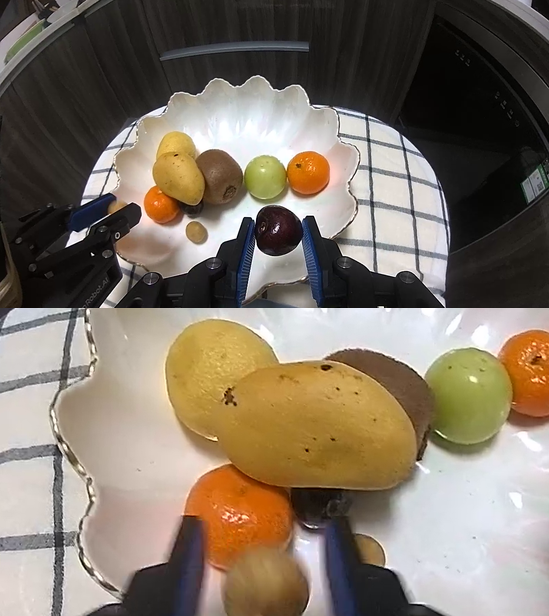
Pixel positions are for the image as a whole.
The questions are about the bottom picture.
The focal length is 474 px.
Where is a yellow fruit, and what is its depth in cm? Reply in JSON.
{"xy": [215, 365], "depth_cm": 20.6}
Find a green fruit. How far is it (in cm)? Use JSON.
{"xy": [468, 394], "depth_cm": 21.3}
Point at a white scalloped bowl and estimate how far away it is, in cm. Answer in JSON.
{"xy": [538, 541], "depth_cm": 19.9}
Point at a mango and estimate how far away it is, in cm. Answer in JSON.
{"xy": [315, 425], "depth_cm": 16.6}
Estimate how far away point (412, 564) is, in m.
0.207
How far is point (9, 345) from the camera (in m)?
0.299
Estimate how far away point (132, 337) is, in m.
0.229
